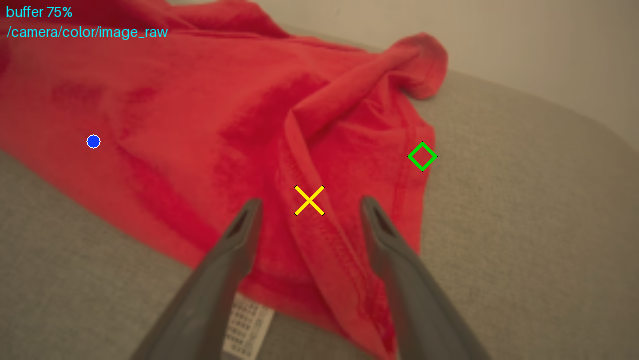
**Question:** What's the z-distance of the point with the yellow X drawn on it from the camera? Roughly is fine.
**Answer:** 12 centimetres

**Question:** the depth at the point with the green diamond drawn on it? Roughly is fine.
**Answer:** 16 centimetres

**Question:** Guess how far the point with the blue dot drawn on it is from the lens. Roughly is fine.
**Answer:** 15 centimetres

